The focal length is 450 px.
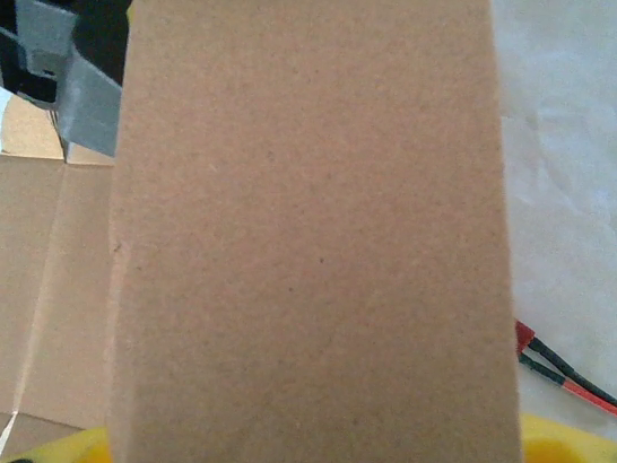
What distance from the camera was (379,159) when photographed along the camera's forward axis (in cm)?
5.8

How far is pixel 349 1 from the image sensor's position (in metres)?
0.063

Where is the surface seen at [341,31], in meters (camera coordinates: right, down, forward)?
(0.005, -0.028, 0.062)

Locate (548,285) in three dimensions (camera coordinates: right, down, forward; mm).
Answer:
(103, 23, 186)

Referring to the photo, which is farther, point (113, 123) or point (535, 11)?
point (535, 11)

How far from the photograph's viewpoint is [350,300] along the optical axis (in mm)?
54

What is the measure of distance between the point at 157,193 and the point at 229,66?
0.020m

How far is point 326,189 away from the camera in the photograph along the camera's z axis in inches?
2.27

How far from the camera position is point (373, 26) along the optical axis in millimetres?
62

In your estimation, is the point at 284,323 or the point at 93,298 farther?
the point at 93,298

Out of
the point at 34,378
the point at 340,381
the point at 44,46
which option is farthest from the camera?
the point at 34,378

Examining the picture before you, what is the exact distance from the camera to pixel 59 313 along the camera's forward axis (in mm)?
257

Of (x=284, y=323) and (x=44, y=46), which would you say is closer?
(x=284, y=323)

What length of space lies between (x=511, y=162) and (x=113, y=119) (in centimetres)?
16.5

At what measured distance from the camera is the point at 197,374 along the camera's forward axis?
0.174 ft

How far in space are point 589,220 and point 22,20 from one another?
205 mm

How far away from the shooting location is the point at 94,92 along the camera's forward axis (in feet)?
0.323

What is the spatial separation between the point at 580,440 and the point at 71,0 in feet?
0.392

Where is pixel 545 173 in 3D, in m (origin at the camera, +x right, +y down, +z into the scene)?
(0.105, -0.026, 0.194)

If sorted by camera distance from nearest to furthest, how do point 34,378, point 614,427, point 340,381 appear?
1. point 340,381
2. point 614,427
3. point 34,378

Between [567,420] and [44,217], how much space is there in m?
0.295

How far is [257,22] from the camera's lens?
0.063 m

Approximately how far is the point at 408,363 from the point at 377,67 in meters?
0.039
